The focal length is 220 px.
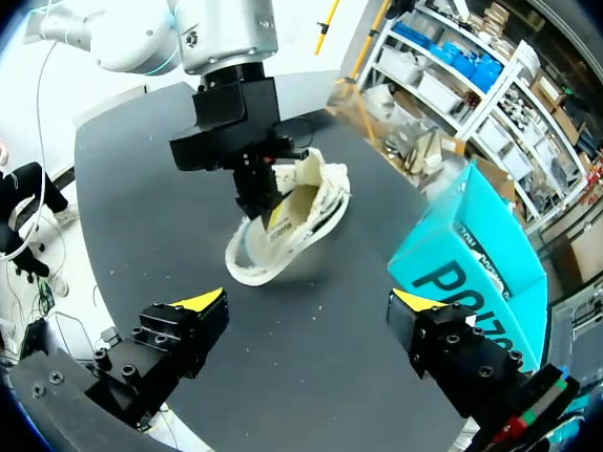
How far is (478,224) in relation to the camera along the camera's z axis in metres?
0.428

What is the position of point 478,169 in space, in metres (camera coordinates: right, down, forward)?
(1.326, -0.413, 1.233)

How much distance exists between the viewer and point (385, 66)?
5.484 feet

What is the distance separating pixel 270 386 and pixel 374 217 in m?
0.355

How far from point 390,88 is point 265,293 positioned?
8.632 feet

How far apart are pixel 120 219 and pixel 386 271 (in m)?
0.474

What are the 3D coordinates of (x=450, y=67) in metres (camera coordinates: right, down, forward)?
(1.288, -1.375, 1.229)

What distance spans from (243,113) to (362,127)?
2105 millimetres

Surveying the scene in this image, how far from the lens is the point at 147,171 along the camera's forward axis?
34.2 cm

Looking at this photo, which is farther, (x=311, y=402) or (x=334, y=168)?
(x=334, y=168)

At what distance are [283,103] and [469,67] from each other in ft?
6.274

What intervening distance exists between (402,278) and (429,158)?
5.167 ft

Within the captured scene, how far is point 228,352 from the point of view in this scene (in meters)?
0.245

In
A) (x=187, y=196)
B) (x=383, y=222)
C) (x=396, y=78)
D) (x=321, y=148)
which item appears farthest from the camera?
(x=396, y=78)

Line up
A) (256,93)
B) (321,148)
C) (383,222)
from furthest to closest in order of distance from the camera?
(321,148) > (383,222) > (256,93)

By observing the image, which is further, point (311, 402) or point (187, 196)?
point (187, 196)

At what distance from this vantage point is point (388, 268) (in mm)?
373

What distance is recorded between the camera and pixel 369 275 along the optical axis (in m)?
0.358

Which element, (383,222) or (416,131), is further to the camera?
(416,131)

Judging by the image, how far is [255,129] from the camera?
0.597 feet

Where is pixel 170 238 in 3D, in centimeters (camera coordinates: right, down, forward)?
(-20.1, 2.1, 29.9)

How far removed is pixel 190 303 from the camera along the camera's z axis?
0.089m

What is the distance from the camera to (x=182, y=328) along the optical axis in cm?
6.7
